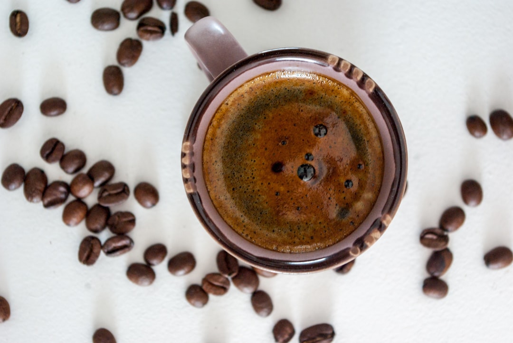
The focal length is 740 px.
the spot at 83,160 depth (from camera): 0.28 meters.
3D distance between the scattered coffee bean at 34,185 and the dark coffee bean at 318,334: 0.12 meters.
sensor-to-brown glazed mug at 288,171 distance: 0.25 meters.
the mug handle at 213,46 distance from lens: 0.24 meters.
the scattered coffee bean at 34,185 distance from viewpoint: 0.28 meters.
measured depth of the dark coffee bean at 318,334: 0.28 meters.
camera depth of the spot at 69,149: 0.28 meters.
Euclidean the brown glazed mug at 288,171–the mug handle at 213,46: 0.05 meters.
